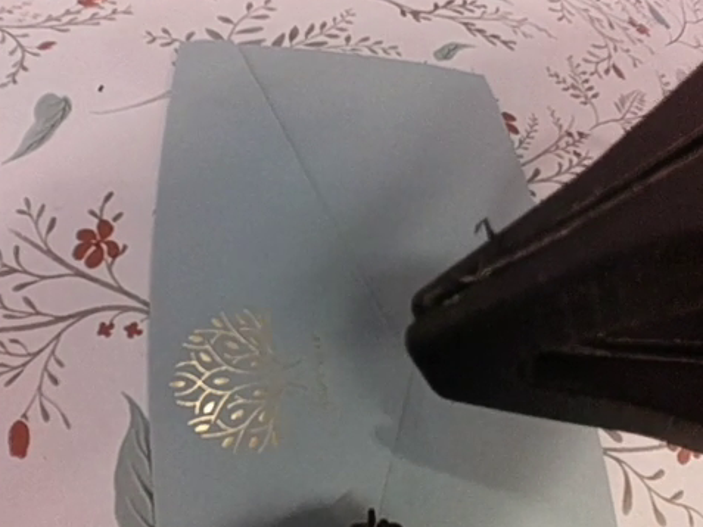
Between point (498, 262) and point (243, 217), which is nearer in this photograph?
point (498, 262)

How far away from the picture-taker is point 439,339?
63 millimetres

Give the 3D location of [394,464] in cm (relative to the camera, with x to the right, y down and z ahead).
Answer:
(0.9, 4.4, 10.4)

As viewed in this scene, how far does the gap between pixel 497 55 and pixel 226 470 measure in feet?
0.59

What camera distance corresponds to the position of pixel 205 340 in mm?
108

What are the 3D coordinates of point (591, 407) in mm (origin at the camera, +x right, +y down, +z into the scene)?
(33, 19, 61)

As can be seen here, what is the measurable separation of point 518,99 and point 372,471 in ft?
0.47

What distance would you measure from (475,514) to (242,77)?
14.0 cm

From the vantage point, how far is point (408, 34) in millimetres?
181

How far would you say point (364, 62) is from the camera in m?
0.17

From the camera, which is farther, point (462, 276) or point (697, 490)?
point (697, 490)

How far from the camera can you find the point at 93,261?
0.11 metres

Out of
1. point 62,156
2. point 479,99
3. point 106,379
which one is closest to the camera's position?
point 106,379

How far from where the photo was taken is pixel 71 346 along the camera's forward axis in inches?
3.97

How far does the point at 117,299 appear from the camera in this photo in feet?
0.36

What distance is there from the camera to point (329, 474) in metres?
0.10

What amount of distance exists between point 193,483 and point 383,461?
0.04m

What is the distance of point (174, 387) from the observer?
0.335 ft

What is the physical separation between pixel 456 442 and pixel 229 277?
6.6 centimetres

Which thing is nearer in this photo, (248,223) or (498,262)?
(498,262)

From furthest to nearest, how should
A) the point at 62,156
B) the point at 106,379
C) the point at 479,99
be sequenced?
the point at 479,99, the point at 62,156, the point at 106,379

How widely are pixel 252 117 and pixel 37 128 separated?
0.214ft

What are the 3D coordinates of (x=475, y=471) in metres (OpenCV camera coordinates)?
(0.029, 0.048, 0.107)
